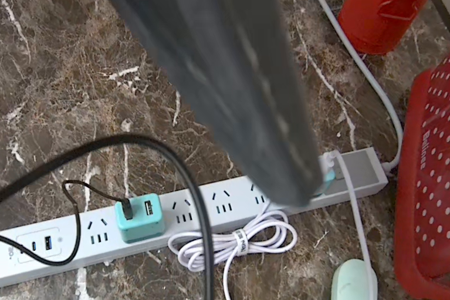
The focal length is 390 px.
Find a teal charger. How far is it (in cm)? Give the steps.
Position in the image: (138, 218)
Endpoints: (117, 224), (162, 212)
Size in pixels = √((162 − 117)² + (224 − 212)²) = 47 px
Actual size ≈ 4.0 cm
Depth = focal length × actual size / size in pixels = 390 × 4.0 / 47 = 33.2 cm
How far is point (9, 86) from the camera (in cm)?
47.1
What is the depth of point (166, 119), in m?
0.47
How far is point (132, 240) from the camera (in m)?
0.38
